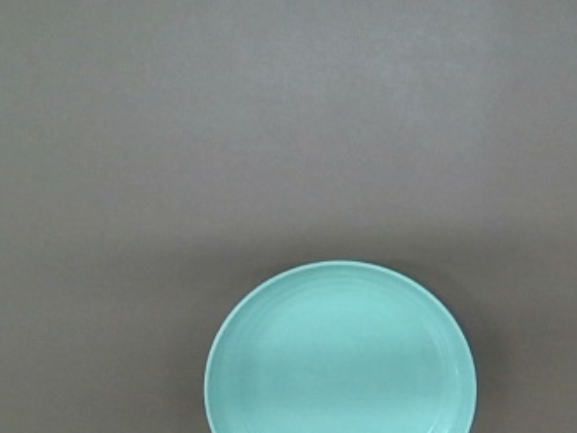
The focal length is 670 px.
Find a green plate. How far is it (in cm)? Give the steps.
Pixel: (342, 368)
Edge pixels: (205, 389), (475, 389)
Size in the image = 475 − 205 = 270 px
True size ≈ 19.6 cm
Distance = focal length × true size / size in the image = 670 × 19.6 / 270 = 48.6 cm
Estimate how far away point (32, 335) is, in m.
0.500
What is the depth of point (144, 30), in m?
0.461
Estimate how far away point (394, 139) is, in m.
0.477
